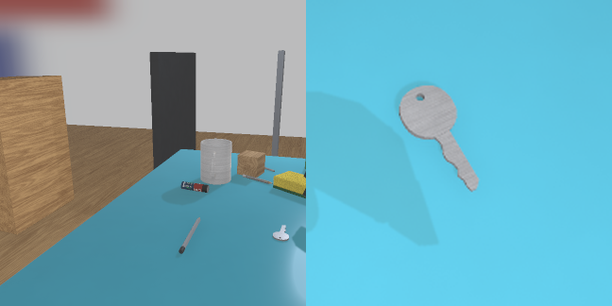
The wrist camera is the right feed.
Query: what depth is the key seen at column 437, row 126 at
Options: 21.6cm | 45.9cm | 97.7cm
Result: 21.6cm
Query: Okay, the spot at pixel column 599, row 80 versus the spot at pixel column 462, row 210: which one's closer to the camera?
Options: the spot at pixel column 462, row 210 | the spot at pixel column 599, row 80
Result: the spot at pixel column 462, row 210
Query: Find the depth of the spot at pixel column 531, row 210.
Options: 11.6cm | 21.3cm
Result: 21.3cm
